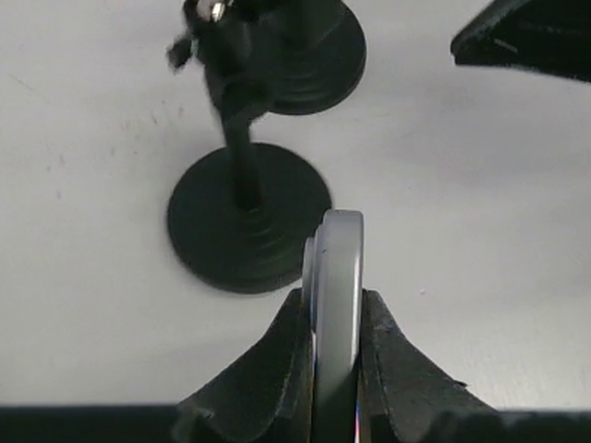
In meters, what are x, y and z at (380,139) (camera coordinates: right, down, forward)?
(0.065, -0.061, 0.440)

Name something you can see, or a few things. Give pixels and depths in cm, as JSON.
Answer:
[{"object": "black phone stand", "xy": [249, 220], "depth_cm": 40.0}, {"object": "thin phone", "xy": [341, 259], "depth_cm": 11.1}]

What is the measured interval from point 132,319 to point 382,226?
18.0 cm

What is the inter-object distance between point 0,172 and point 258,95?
235mm

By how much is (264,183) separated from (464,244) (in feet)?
0.485

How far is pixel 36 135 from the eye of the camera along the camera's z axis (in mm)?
441

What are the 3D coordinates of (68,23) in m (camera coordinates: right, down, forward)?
(-0.177, -0.155, 0.476)

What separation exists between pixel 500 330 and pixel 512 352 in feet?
0.055

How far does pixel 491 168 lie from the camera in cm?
43.2

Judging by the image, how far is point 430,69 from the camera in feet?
1.518

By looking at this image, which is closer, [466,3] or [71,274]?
[71,274]

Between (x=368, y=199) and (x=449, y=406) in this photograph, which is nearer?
(x=449, y=406)

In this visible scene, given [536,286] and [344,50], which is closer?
[536,286]

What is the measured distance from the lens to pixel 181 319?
1.289 feet

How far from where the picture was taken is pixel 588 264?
40.5 centimetres

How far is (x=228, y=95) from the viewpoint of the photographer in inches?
11.36

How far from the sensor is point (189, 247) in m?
0.394

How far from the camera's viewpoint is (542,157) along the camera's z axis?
1.426 ft
